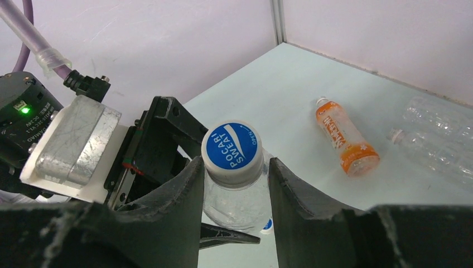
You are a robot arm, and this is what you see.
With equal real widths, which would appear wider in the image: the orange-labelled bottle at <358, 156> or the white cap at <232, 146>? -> The white cap
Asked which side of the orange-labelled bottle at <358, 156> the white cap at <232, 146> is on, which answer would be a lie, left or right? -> Right
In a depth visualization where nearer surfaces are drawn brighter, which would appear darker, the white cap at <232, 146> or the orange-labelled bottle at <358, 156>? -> The orange-labelled bottle
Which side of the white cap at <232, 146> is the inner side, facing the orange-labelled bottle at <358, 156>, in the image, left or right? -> Right
